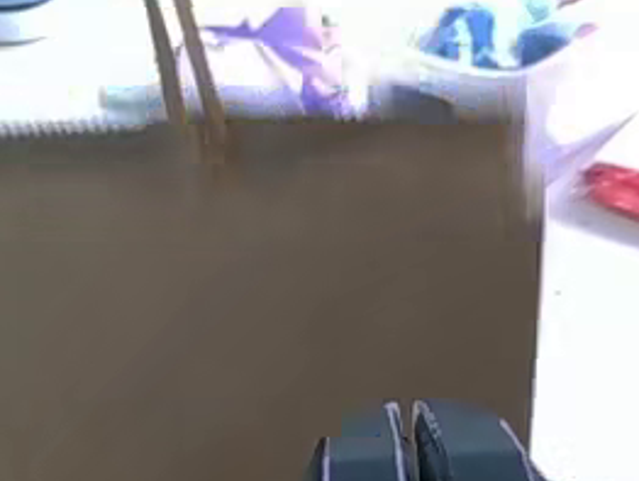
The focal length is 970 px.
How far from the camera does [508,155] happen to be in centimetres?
16.2

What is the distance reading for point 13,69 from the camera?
2.154ft

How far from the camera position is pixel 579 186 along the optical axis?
543mm

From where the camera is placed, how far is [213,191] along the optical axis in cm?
17.0

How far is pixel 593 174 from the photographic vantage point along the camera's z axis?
1.762 feet
